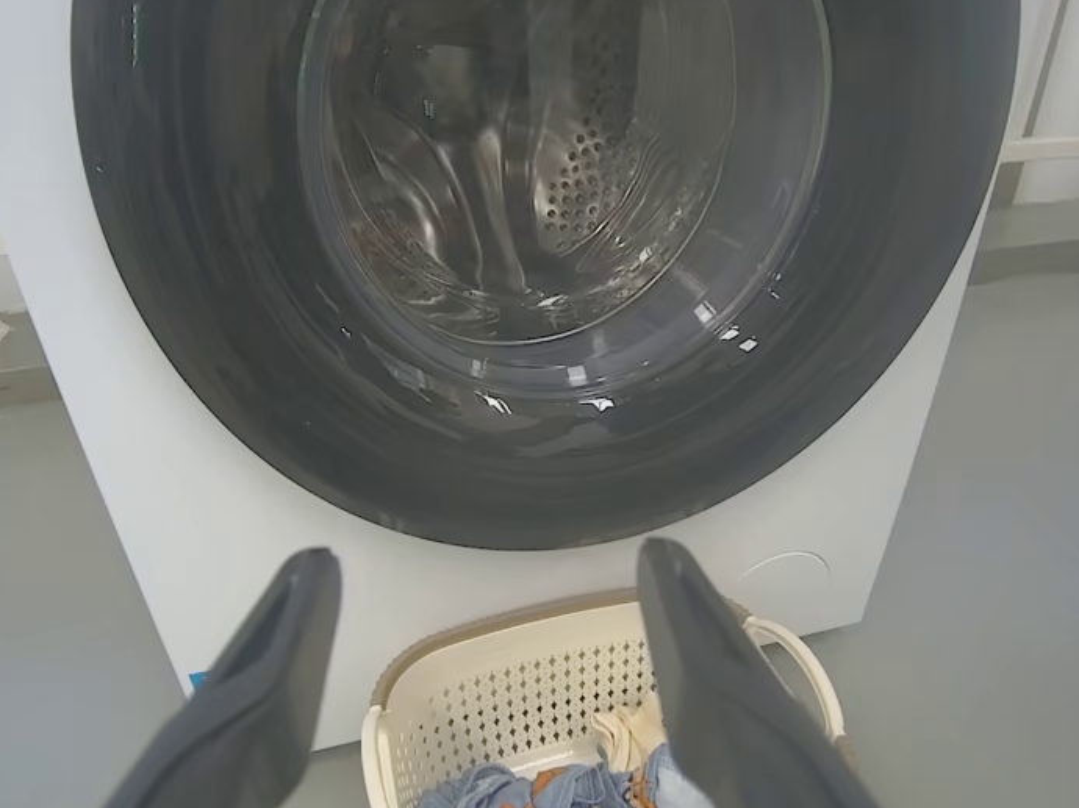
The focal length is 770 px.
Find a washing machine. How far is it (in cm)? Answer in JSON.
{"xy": [487, 166], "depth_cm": 45.1}
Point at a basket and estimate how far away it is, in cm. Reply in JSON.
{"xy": [487, 697], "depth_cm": 58.1}
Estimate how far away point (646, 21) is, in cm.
41.3
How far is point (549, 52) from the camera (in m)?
0.419
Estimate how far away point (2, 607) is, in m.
0.772
